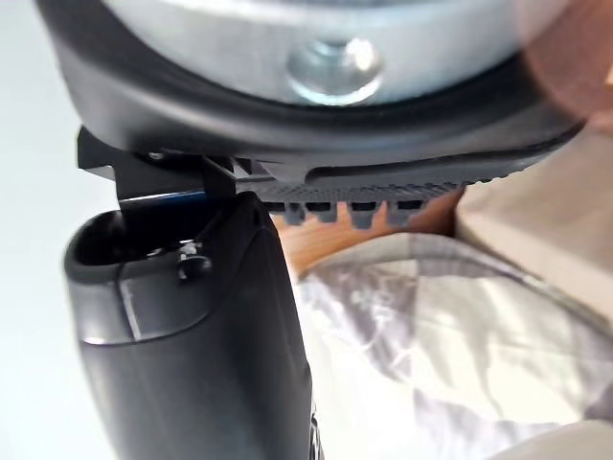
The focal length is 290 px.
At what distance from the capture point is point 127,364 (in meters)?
0.049

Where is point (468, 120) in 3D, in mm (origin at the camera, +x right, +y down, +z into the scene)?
(28, -20, 52)

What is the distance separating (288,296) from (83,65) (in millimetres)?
61

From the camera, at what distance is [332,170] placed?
0.229 ft

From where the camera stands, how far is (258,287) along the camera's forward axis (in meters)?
0.061

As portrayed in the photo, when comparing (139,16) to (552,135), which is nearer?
(139,16)

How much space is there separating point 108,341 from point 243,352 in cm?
2.3

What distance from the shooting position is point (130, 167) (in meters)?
0.062

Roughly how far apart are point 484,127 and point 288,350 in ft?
0.212

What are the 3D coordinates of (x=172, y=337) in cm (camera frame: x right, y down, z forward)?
(-2.3, 1.7, 4.8)

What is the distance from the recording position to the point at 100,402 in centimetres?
5.2

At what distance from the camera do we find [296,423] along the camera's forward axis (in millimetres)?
76

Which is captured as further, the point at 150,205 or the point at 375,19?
the point at 150,205

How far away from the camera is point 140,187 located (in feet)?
0.200

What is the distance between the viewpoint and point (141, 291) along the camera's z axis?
1.80 inches

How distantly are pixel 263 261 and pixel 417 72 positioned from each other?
46 millimetres

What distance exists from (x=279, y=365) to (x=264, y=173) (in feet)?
0.152

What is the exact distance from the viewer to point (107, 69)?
4.5 centimetres

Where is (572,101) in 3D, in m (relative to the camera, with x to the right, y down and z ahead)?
(0.051, -0.026, 0.056)
